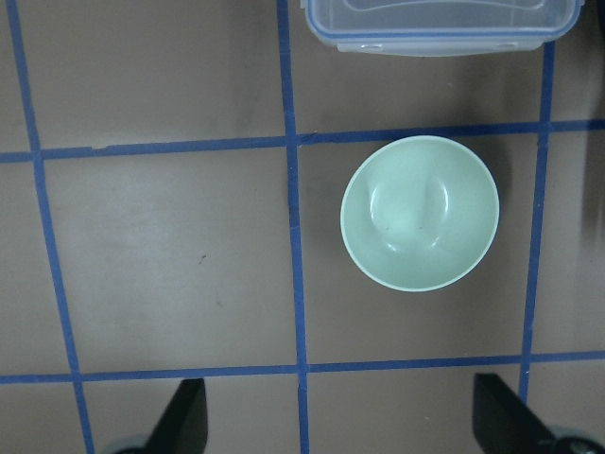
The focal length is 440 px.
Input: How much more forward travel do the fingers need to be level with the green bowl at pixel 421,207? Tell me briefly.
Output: Estimated 269 millimeters.
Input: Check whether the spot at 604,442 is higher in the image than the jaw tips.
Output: No.
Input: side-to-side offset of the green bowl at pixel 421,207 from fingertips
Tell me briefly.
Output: Maybe 99 millimeters right.
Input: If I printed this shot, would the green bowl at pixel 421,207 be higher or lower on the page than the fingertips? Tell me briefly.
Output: The green bowl at pixel 421,207 is higher in the shot.
